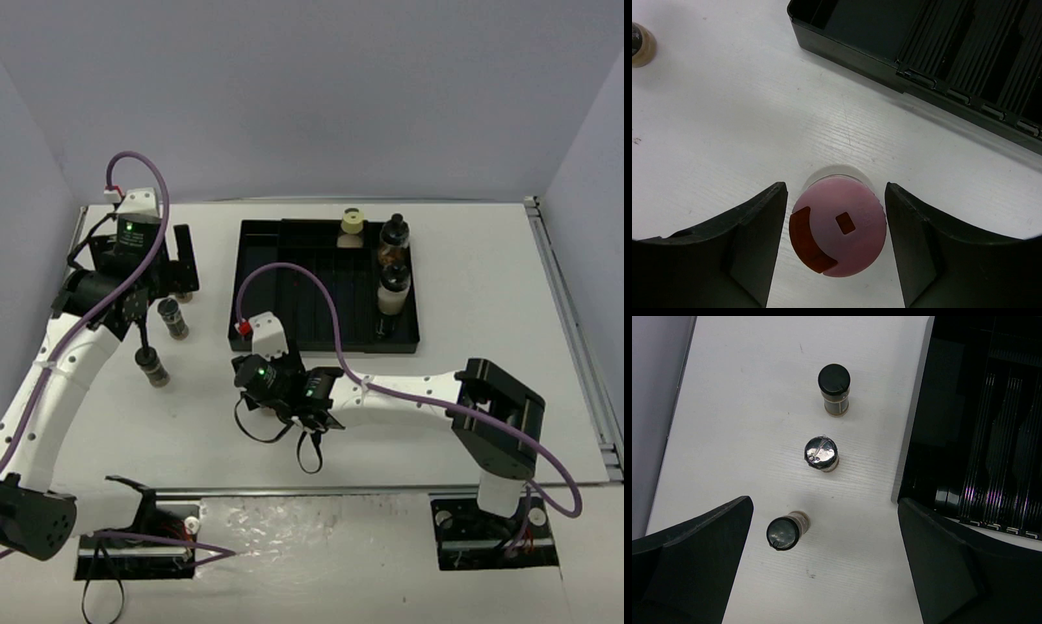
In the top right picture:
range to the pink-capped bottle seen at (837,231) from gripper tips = 3.5 cm
